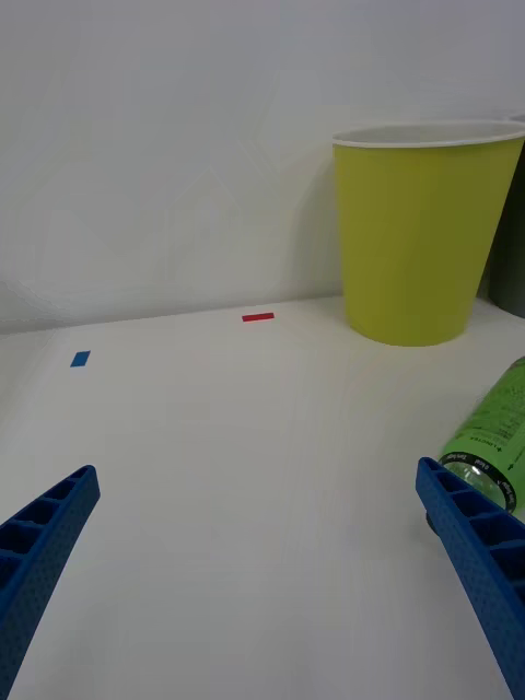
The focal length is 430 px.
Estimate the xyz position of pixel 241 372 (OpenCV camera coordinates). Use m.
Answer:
(-0.023, 0.024, 0.507)

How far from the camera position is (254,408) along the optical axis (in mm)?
444

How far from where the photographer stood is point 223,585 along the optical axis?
281mm

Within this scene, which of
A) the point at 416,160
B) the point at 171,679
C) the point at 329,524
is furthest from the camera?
the point at 416,160

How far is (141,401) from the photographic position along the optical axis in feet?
1.541

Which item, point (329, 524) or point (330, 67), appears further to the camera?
point (330, 67)

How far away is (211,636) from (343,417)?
225mm

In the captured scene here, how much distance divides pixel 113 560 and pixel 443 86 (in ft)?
2.074

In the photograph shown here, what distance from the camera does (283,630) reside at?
0.254 m

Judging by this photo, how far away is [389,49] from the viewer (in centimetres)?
51.2

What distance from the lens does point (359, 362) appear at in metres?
0.503

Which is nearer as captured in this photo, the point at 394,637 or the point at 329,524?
the point at 394,637

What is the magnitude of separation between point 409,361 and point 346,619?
308mm

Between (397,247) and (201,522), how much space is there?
1.096 ft

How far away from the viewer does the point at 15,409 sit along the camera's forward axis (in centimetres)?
47.6

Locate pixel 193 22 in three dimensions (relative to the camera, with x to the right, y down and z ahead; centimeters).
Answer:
(-7.7, -37.4, 48.2)

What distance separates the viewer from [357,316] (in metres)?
0.552

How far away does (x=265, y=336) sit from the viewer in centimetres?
57.7

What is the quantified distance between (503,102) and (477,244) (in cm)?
24.1

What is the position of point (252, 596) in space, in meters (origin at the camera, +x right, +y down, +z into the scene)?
(-0.006, 0.157, 0.274)

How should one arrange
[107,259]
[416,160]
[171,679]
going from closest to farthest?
[171,679] → [416,160] → [107,259]

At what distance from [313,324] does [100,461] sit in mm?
330

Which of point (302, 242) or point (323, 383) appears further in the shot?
point (302, 242)
